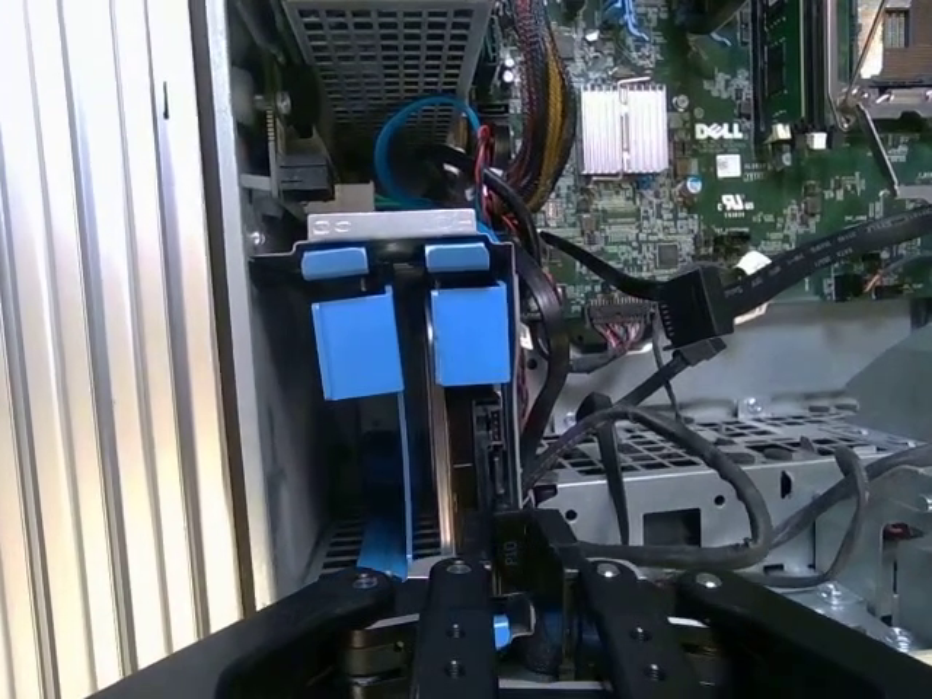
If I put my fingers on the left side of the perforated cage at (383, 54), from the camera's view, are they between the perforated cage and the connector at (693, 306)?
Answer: no
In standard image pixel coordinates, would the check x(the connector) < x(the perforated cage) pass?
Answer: no
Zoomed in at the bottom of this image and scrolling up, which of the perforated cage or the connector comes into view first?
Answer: the connector
